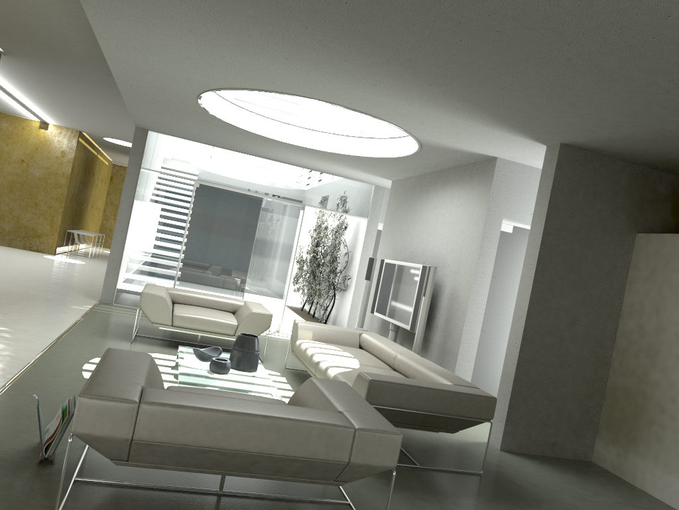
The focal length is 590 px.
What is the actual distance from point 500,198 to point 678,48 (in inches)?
126

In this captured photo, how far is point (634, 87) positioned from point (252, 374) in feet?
11.9

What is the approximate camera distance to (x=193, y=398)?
2.67m

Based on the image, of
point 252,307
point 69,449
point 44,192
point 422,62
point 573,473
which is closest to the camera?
point 69,449

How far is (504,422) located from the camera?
506 centimetres

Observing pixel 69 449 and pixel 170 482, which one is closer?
pixel 69 449

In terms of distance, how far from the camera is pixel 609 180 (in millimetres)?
5228

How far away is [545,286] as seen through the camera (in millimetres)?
5107

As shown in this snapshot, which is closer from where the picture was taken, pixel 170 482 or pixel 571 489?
pixel 170 482

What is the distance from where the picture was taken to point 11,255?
13.0 metres

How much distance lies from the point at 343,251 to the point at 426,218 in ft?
11.9

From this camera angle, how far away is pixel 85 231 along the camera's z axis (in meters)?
18.4

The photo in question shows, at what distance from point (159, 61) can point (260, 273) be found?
4810mm

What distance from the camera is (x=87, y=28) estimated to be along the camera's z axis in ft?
21.5

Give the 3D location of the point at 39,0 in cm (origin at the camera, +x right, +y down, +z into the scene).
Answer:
(-304, -257, 595)

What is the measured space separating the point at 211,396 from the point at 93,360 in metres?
3.07

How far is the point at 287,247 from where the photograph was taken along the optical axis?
9540 mm

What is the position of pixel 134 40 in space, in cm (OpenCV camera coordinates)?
(-161, -168, 462)

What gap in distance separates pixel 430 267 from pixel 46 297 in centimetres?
554

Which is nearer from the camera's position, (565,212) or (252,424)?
(252,424)

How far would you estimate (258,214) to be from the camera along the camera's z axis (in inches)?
370

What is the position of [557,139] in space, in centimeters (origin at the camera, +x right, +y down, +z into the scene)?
(186, -98, 501)

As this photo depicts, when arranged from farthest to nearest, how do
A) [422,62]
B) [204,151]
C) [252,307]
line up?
1. [204,151]
2. [252,307]
3. [422,62]
